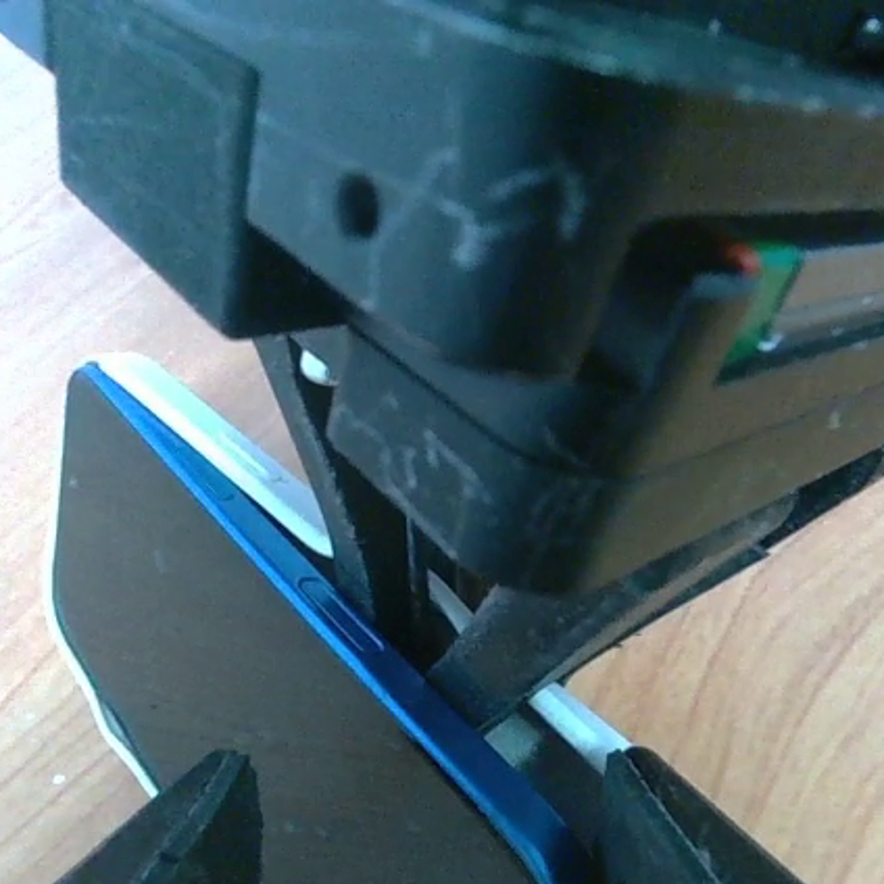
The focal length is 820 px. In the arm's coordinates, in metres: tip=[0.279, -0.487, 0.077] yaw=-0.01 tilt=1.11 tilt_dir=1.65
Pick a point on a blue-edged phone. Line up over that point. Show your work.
Blue-edged phone: pixel (420, 874)
Going straight down, the gripper lands at: (433, 811)
Error right in the image: about -0.004 m
Error up in the image: about -0.004 m
Image right, in the arm's axes = (cos(yaw), sin(yaw)) = (cos(-0.01), sin(-0.01)) = (1.000, -0.010)
Image up, in the arm's axes = (-sin(yaw), cos(yaw)) = (0.010, 1.000)
Move = error right * image right + error up * image up = -0.004 * (1.000, -0.010) + (-0.004) * (0.010, 1.000) = (-0.004, -0.004) m
New position = tip + move = (0.279, -0.487) + (-0.004, -0.004) = (0.275, -0.491) m
Distance to move = sqrt((-0.004)^2 + (-0.004)^2) = 0.006 m
Lined up before the move (within 0.02 m)? 0.006 < 0.02, so yes
